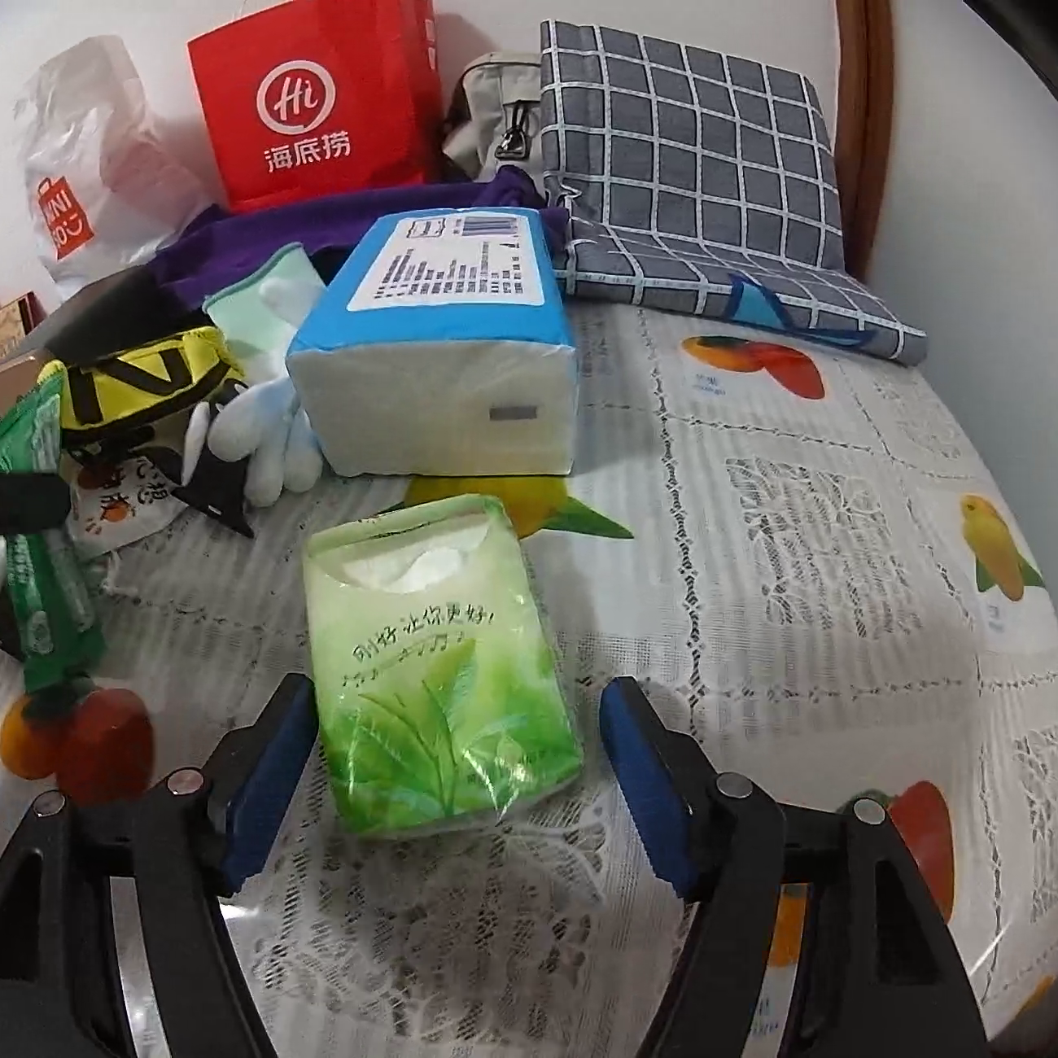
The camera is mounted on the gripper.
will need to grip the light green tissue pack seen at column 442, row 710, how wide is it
The true width of the light green tissue pack seen at column 442, row 710 is 0.051 m.

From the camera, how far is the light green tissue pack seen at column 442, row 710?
In camera coordinates, the light green tissue pack seen at column 442, row 710 has a depth of 0.098 m.

